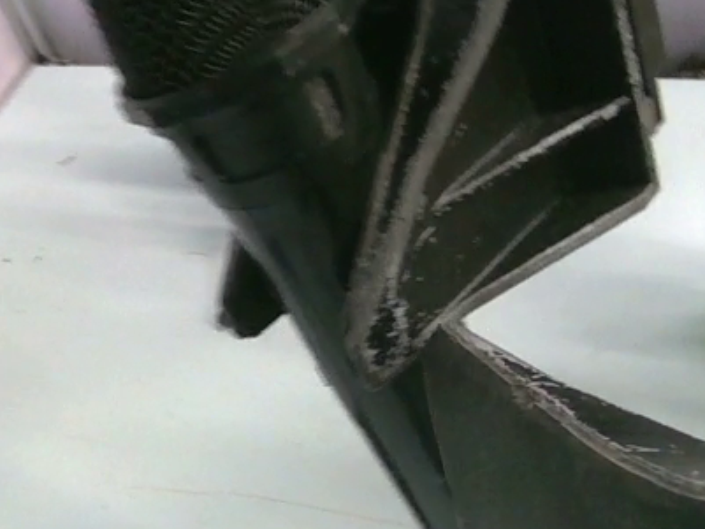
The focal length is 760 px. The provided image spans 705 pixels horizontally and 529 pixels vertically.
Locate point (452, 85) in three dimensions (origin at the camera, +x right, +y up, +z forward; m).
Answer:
(0.018, 0.034, 0.149)

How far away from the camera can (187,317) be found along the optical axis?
58.7 centimetres

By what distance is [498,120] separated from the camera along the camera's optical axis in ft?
0.54

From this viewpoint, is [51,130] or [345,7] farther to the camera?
[51,130]

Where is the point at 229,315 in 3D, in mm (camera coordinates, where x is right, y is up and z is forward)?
(-30, -12, 180)

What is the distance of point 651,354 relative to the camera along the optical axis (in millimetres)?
530

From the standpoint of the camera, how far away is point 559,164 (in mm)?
174

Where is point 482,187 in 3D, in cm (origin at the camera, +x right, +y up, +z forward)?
(2.6, 1.6, 16.2)

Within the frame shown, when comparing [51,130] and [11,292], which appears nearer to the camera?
[11,292]

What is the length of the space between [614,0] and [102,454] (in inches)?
18.22

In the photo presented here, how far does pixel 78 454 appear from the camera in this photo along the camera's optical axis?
20.44 inches

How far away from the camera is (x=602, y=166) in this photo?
0.17 meters

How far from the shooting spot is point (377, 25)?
0.17 meters

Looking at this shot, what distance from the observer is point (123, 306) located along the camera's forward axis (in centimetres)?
59.8

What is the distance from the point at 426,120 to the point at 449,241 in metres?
0.03

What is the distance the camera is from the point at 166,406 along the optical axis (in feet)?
1.76

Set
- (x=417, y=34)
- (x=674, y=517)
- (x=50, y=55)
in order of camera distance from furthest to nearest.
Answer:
(x=50, y=55), (x=417, y=34), (x=674, y=517)

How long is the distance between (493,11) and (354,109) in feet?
0.10

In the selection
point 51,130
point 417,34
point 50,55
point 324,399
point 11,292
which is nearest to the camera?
point 417,34

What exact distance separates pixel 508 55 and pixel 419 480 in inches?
4.23

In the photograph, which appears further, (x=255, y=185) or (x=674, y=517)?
(x=255, y=185)

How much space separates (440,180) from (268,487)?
38.2 centimetres

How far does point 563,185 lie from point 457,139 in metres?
0.03
